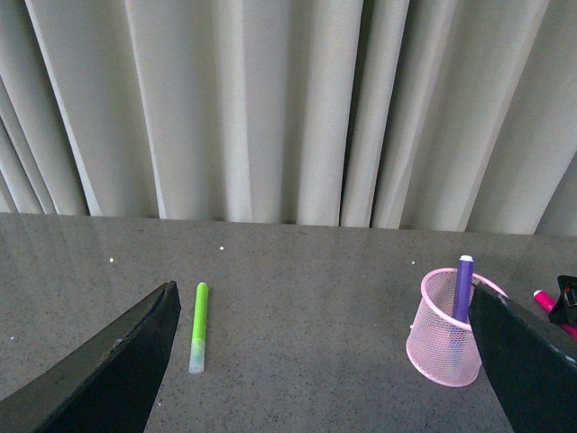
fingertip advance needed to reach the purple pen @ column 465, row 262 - 235 millimeters
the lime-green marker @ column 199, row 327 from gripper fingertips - 362 millimeters
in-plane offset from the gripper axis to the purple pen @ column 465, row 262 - right: 183 millimeters, then down: 162 millimeters
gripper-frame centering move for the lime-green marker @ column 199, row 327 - left: 114 millimeters, then down: 254 millimeters
